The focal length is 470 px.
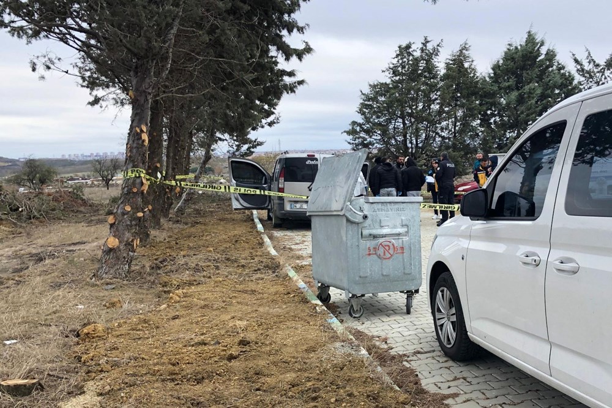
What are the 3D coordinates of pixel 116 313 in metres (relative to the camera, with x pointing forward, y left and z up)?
(5.42, 2.17, -1.26)

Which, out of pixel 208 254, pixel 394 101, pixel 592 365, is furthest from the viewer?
pixel 394 101

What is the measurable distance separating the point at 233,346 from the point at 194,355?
0.38 m

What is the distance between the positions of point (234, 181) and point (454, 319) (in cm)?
1117

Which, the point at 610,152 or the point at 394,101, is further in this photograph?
the point at 394,101

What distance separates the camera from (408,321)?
5504 millimetres

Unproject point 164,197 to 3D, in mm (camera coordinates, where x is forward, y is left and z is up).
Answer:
(14977, 4477, 204)

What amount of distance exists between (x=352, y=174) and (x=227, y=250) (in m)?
5.53

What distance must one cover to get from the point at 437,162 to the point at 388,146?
1467 cm

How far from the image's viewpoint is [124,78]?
9656 mm

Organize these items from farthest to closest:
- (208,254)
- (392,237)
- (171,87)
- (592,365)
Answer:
(171,87) → (208,254) → (392,237) → (592,365)

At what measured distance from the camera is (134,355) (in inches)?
161

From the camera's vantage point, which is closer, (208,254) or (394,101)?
(208,254)

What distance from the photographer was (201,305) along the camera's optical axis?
19.0 ft

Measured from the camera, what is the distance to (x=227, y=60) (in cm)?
999

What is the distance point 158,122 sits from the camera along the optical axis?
12.0 m

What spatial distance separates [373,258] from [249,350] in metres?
1.83

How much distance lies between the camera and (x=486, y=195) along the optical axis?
3566mm

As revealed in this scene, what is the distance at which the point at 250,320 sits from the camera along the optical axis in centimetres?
516

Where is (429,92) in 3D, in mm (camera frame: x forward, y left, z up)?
(27422, -7165, 6454)

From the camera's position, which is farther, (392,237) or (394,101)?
(394,101)

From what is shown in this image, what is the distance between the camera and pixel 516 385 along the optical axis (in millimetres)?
3748

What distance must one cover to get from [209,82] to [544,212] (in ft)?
34.2
